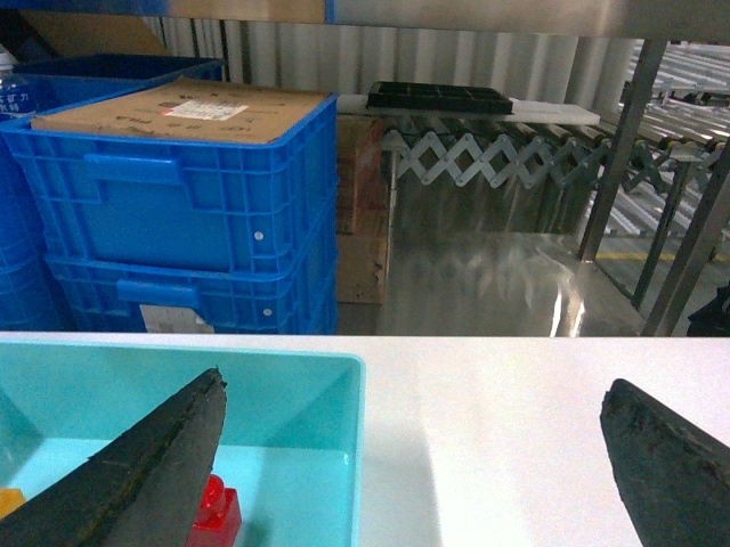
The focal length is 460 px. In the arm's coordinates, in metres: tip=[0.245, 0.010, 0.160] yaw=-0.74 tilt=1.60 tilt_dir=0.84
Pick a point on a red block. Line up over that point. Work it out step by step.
Red block: pixel (218, 514)
Where the gripper would land: below the picture
Error right in the picture ≈ -0.104 m
Error up in the picture ≈ 0.107 m
Picture right, in the arm's axes = (cos(yaw), sin(yaw)) = (cos(-0.74), sin(-0.74)) = (0.738, -0.674)
Picture up, in the arm's axes = (-sin(yaw), cos(yaw)) = (0.674, 0.738)
Move = error right × picture right + error up × picture up = -0.104 × (0.738, -0.674) + 0.107 × (0.674, 0.738) = (-0.005, 0.149) m
Goal = tip + move = (0.245, 0.010) + (-0.005, 0.149) = (0.240, 0.159) m
Distance to move = √((-0.005)² + 0.149²) = 0.149 m
Lined up before moving (within 0.02 m)? 0.149 ≥ 0.02, so no
